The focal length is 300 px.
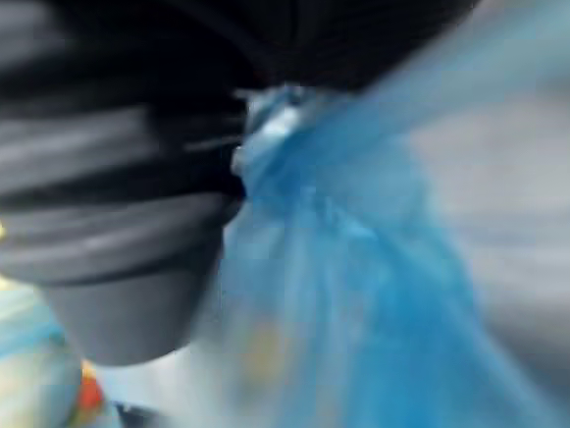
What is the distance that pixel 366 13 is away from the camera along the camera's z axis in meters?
0.07

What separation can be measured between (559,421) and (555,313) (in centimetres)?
4.4

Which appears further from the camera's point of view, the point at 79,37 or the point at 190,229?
the point at 190,229

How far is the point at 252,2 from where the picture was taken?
42 millimetres

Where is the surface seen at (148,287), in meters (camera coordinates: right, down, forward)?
(-0.026, 0.014, 0.055)

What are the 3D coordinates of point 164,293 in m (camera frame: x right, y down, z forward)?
(-0.024, 0.016, 0.057)

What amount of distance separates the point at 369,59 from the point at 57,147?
3.83 inches

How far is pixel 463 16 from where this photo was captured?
0.321 feet

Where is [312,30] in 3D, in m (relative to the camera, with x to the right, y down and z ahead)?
(0.004, -0.029, 0.049)

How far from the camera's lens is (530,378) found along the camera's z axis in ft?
0.42

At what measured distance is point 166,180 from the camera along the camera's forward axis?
0.162ft

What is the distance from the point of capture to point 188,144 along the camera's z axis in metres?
0.05

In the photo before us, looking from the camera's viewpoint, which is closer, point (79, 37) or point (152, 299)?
point (79, 37)

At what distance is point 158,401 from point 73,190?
0.248 ft

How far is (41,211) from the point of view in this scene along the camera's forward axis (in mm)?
47

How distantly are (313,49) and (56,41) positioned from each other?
39 millimetres

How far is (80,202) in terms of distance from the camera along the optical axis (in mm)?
47

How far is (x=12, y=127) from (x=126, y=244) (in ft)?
0.07

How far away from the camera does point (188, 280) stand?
2.35 inches

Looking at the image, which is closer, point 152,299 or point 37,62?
point 37,62

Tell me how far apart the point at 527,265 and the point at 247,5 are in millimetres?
176
